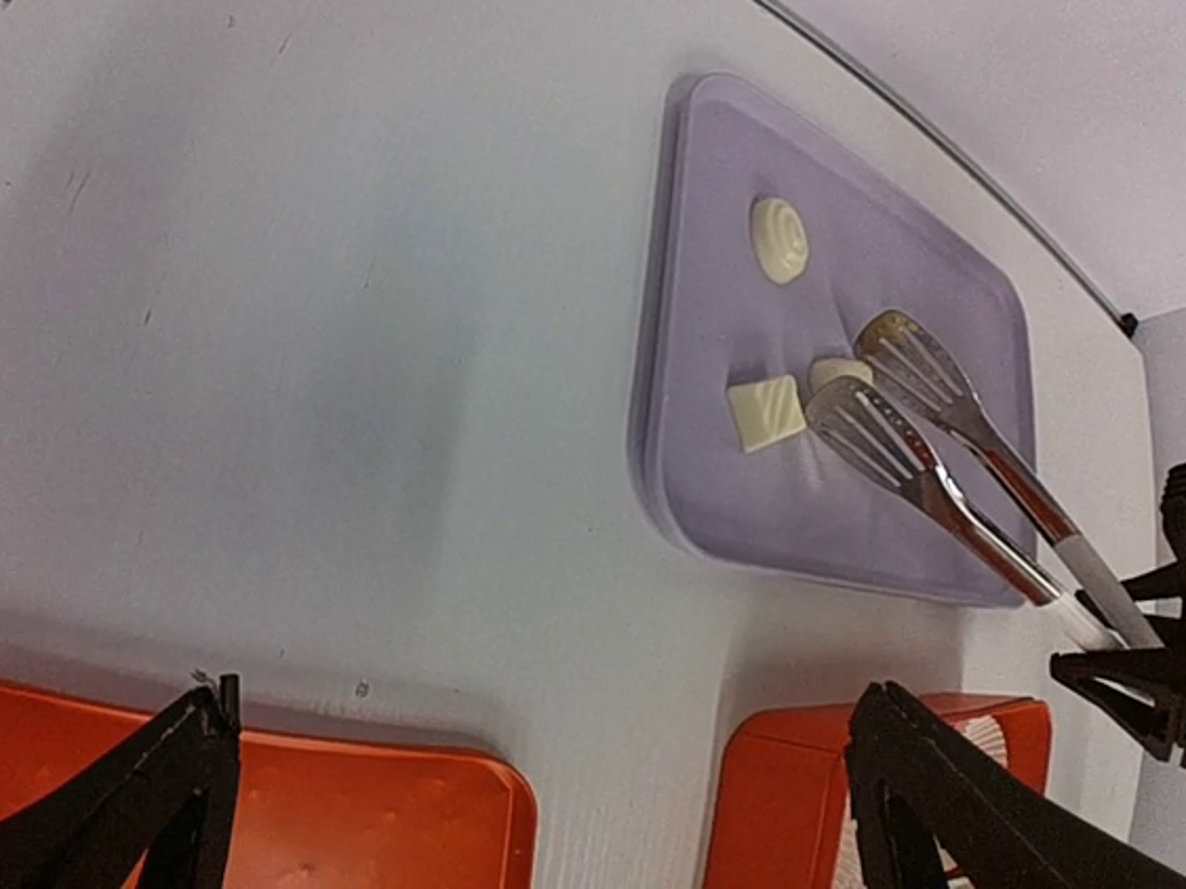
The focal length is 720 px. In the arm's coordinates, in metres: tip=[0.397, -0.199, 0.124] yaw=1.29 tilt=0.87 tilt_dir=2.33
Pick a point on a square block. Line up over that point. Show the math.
Square block: pixel (763, 411)
Spot straight below the gripper: (335, 653)
Gap right in the picture ≈ 0.154 m
Gap up in the picture ≈ 0.085 m
Picture right, in the arm's axes = (cos(yaw), sin(yaw)) = (cos(1.29), sin(1.29)) = (0.277, 0.961)
Picture up, in the arm's axes = (-sin(yaw), cos(yaw)) = (-0.961, 0.277)
Move = gap right · picture right + gap up · picture up = 0.154 · (0.277, 0.961) + 0.085 · (-0.961, 0.277) = (-0.039, 0.172) m
New position = tip + move = (0.397, -0.199) + (-0.039, 0.172) = (0.358, -0.027) m
Distance to move = √((-0.039)² + 0.172²) = 0.176 m
Lined up before the move (within 0.02 m)? 0.176 ≥ 0.02, so no
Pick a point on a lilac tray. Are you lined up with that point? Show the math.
Lilac tray: pixel (713, 298)
Spot straight below the gripper: (335, 653)
Gap right in the picture ≈ 0.141 m
Gap up in the picture ≈ 0.132 m
Picture right, in the arm's axes = (cos(yaw), sin(yaw)) = (cos(1.29), sin(1.29)) = (0.277, 0.961)
Picture up, in the arm's axes = (-sin(yaw), cos(yaw)) = (-0.961, 0.277)
Move = gap right · picture right + gap up · picture up = 0.141 · (0.277, 0.961) + 0.132 · (-0.961, 0.277) = (-0.088, 0.172) m
New position = tip + move = (0.397, -0.199) + (-0.088, 0.172) = (0.309, -0.027) m
Distance to move = √((-0.088)² + 0.172²) = 0.193 m
Lined up (within 0.02 m)? 0.193 ≥ 0.02, so no
